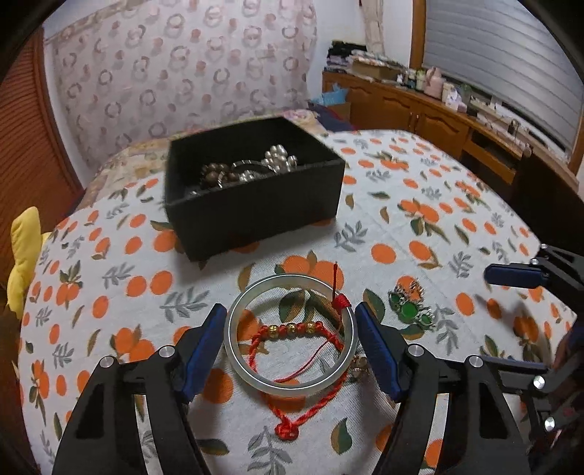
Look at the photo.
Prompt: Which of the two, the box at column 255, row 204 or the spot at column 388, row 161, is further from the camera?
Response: The spot at column 388, row 161

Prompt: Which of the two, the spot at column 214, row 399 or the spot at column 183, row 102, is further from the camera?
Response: The spot at column 183, row 102

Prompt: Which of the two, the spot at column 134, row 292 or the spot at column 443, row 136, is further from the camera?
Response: The spot at column 443, row 136

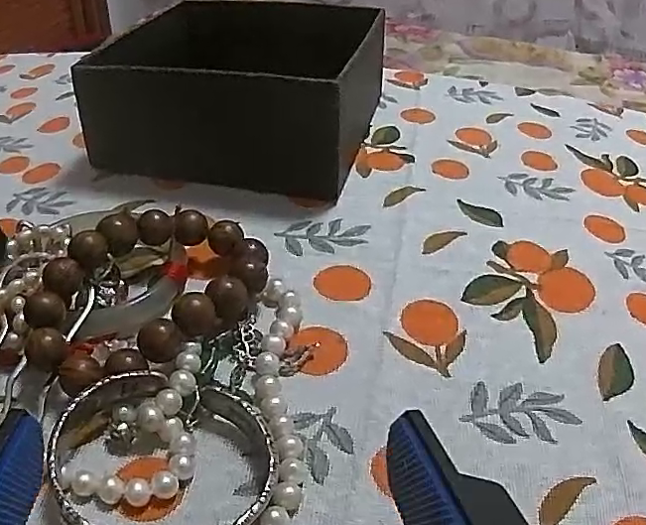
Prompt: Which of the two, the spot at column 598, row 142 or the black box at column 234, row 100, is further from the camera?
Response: The spot at column 598, row 142

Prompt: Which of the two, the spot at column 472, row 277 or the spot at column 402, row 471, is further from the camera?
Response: The spot at column 472, row 277

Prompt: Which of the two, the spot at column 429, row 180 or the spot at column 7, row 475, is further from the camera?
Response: The spot at column 429, row 180

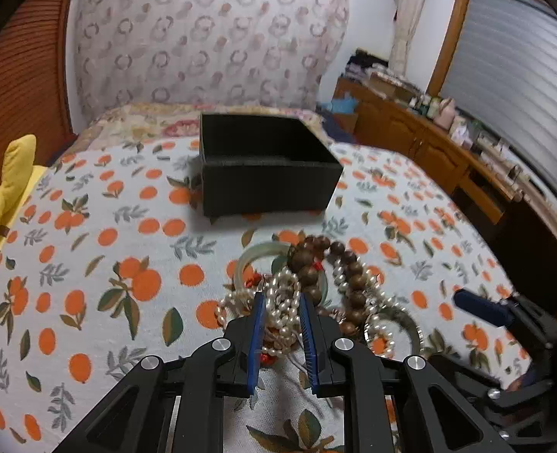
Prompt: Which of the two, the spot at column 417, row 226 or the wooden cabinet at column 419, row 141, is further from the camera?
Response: The wooden cabinet at column 419, row 141

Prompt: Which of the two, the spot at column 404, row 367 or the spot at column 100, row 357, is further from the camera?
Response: The spot at column 100, row 357

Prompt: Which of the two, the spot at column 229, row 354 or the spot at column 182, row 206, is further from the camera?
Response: The spot at column 182, row 206

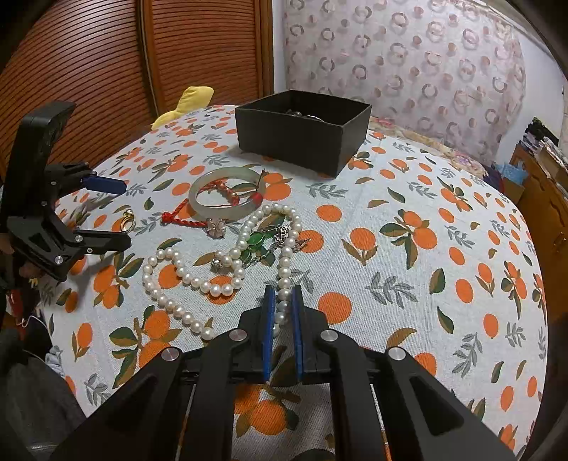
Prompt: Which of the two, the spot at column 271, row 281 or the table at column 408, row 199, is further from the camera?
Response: The table at column 408, row 199

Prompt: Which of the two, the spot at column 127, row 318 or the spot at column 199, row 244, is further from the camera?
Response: The spot at column 199, row 244

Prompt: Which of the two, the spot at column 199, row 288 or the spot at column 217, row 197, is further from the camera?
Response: The spot at column 217, row 197

